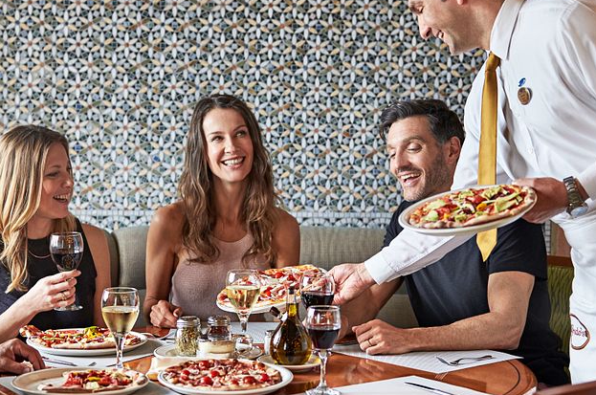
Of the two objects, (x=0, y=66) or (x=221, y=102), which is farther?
(x=0, y=66)

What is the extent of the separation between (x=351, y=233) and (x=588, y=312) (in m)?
1.79

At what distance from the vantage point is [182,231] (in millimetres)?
3331

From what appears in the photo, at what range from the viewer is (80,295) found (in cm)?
289

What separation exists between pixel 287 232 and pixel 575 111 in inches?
61.7

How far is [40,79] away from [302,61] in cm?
134

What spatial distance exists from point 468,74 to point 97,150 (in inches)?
75.9

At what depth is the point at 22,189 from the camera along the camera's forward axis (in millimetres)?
2796

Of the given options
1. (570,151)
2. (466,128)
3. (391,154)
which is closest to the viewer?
(570,151)

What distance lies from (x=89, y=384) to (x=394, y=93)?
272 centimetres

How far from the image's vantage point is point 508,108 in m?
2.46

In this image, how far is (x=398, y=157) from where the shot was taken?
315 centimetres

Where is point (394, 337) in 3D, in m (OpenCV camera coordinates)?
(0.27, 0.39, 2.26)

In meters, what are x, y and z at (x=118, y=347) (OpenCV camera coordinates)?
(-0.44, 0.37, 1.99)

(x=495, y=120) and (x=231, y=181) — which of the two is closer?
(x=495, y=120)

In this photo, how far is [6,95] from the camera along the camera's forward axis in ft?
13.6

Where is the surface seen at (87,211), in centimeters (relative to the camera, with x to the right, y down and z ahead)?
(-108, 7, 416)

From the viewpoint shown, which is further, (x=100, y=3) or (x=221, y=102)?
(x=100, y=3)

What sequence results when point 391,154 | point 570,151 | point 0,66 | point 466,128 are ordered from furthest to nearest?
point 0,66 → point 391,154 → point 466,128 → point 570,151

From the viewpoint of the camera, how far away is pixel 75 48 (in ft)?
13.6

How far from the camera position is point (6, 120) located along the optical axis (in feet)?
13.6

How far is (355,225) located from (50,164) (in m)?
1.80

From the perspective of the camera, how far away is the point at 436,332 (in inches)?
91.3
